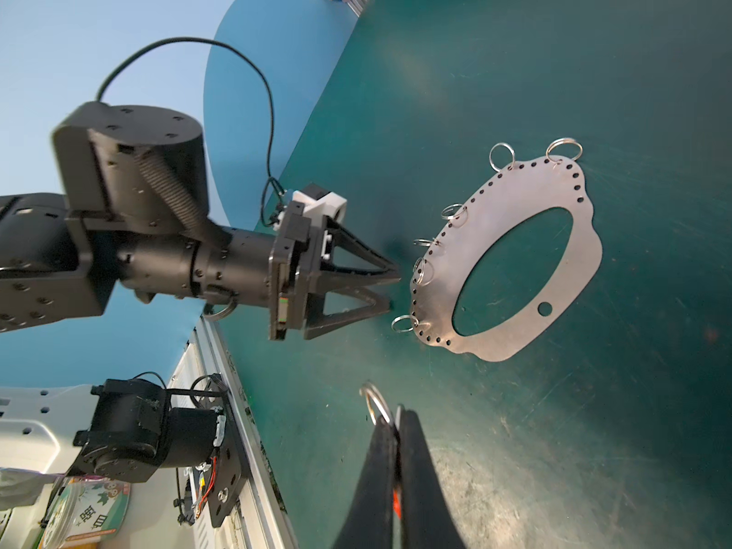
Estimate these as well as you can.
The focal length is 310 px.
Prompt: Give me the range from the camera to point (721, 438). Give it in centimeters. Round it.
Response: 13 cm

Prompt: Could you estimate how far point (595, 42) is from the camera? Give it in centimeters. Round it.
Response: 22 cm

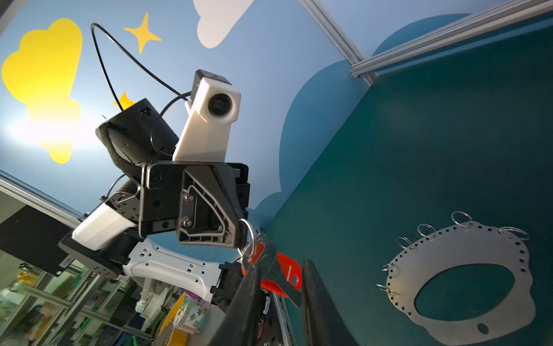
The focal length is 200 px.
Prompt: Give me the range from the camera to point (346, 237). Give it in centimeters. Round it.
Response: 44 cm

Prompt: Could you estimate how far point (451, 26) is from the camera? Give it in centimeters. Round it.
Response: 40 cm

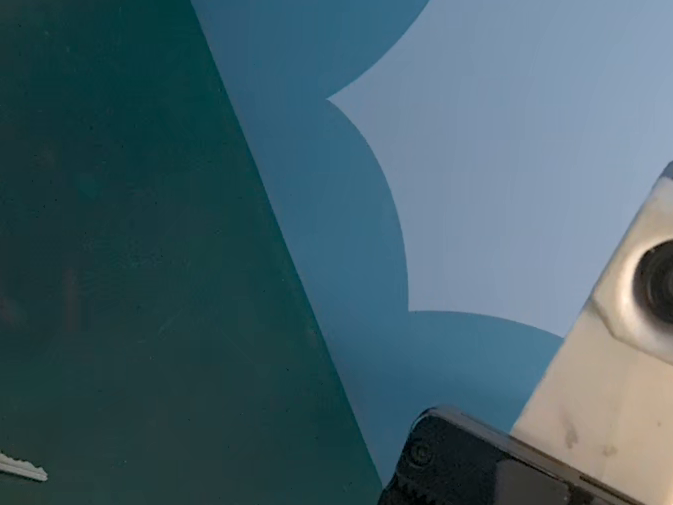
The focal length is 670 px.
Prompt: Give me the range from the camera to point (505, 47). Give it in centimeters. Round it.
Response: 65 cm

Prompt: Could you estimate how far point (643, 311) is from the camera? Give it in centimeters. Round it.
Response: 15 cm

